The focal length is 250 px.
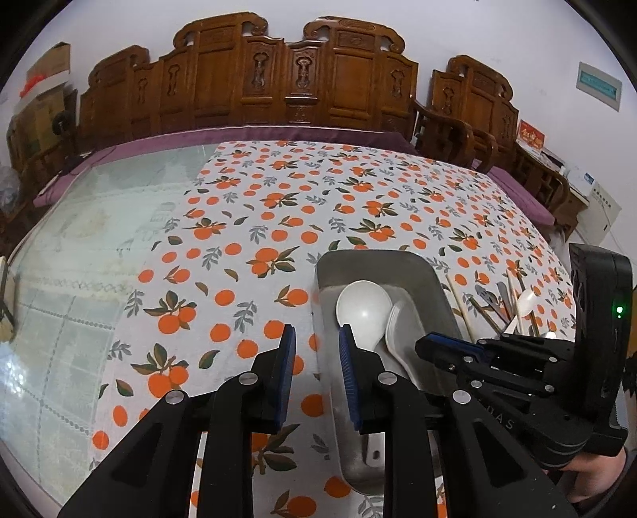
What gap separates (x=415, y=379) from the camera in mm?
205

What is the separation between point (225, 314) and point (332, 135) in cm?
99.6

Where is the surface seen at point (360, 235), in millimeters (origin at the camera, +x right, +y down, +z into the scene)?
(60, -50, 339)

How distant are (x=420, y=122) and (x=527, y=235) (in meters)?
0.847

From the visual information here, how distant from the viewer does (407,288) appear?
0.274 meters

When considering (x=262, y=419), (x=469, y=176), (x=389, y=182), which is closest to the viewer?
(x=262, y=419)

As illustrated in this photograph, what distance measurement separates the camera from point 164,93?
0.868 m

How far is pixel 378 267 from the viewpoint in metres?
0.254

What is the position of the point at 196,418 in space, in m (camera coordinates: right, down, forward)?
(-0.042, 0.051, 0.065)

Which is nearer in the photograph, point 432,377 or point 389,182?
point 432,377

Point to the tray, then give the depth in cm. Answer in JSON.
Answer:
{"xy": [370, 254], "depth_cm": 24.3}

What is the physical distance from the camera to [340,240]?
327 millimetres

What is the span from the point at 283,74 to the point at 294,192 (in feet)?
3.267

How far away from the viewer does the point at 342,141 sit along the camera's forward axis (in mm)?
934

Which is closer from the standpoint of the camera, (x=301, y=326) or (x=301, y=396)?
(x=301, y=396)

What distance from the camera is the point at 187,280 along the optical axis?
0.848 feet

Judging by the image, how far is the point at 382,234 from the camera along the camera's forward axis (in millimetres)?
347

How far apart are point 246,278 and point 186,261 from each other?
0.086m
